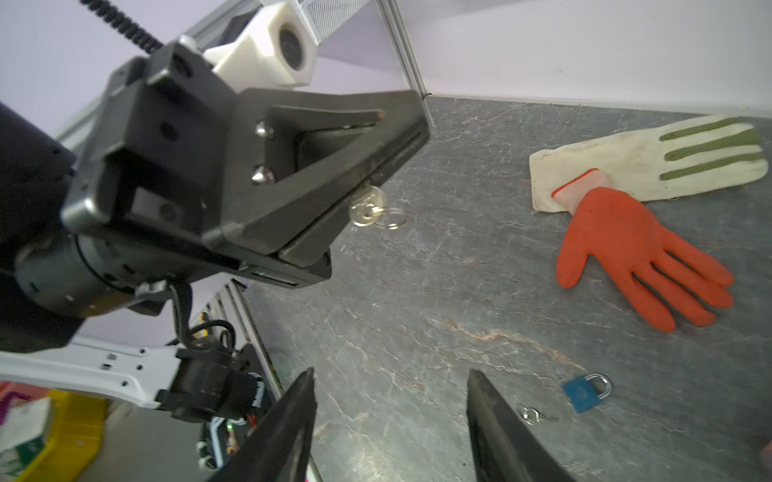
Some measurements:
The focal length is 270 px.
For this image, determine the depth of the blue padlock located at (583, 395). 27.4 centimetres
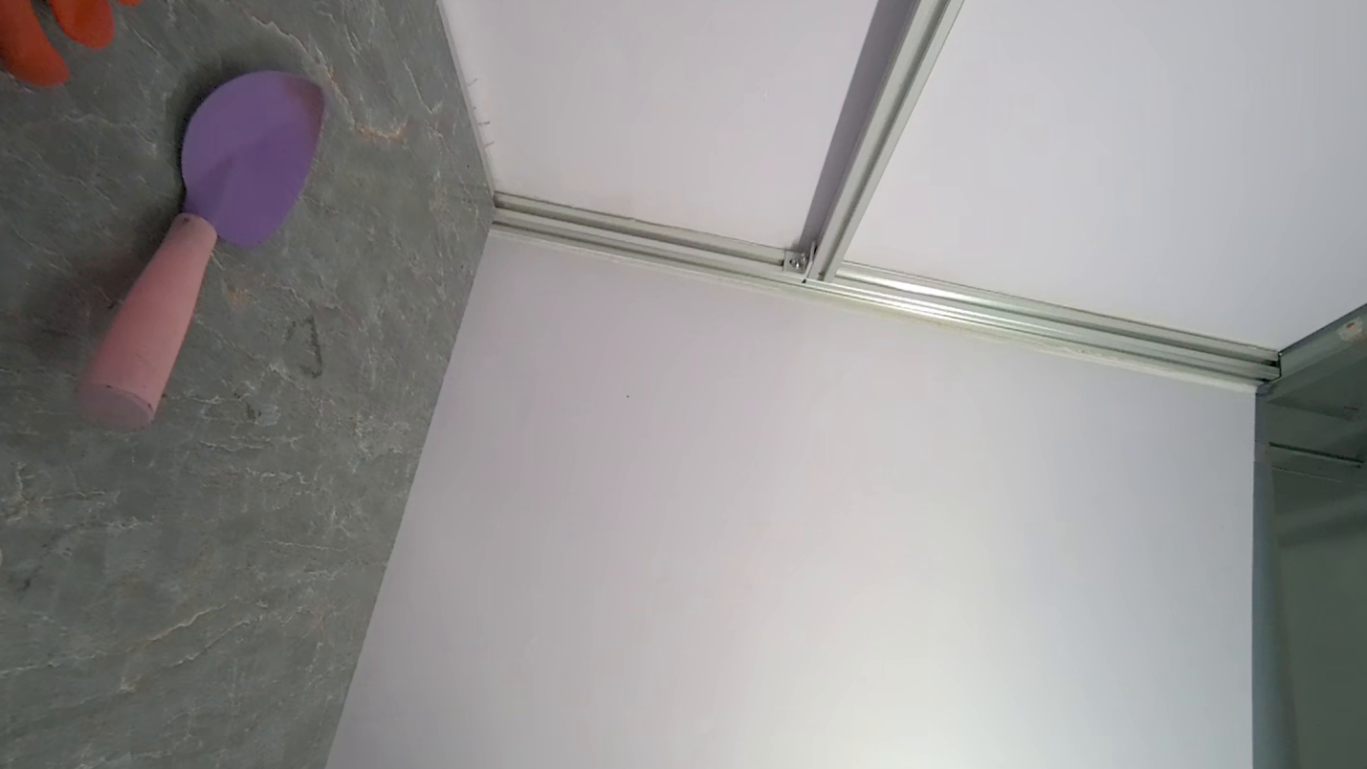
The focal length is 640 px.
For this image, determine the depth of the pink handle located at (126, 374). 25.5 centimetres
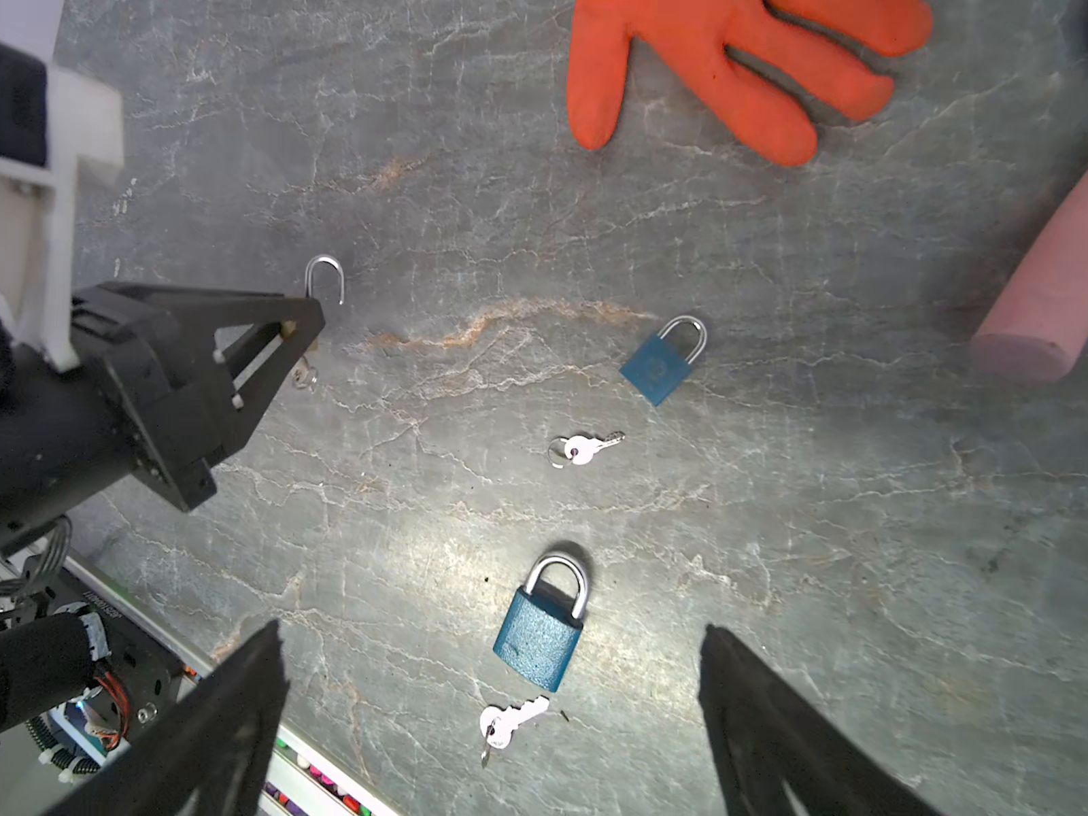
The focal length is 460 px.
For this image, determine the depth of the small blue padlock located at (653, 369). 22.1 centimetres
